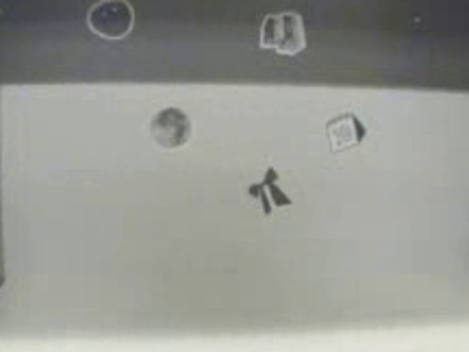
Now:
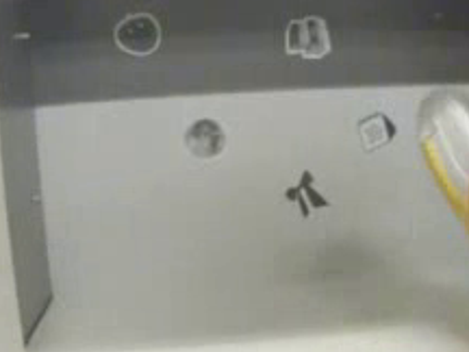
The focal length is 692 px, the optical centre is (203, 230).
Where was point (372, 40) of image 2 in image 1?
[347, 40]
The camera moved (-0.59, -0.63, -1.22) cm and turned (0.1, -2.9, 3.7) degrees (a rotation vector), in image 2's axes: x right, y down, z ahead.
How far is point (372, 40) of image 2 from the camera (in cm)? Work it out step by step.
Same point in image 1: (347, 40)
Lens distortion: too large to triangulate
Depth by eye ≈ 62.9 cm
